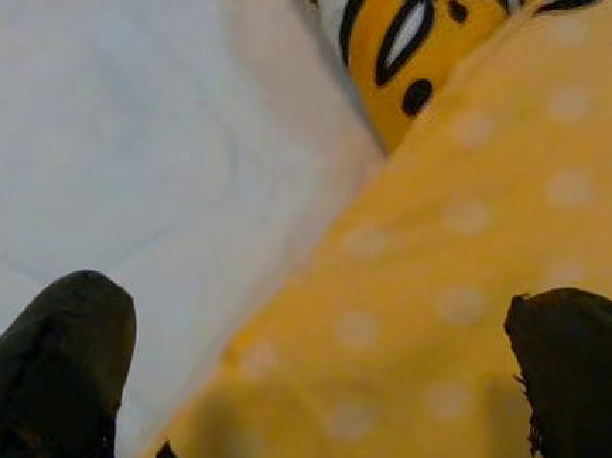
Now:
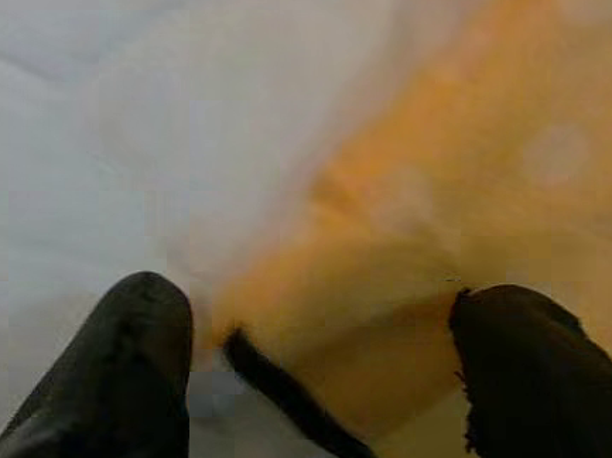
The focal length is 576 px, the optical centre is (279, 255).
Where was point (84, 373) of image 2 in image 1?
on the gripper
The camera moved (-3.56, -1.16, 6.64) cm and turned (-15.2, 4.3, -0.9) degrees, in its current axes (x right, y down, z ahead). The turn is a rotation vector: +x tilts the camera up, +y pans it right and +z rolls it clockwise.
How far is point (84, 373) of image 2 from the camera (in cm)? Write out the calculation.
Same point in image 1: it moves with the camera, so can't triangulate
Estimated depth ≈ 7.0 cm
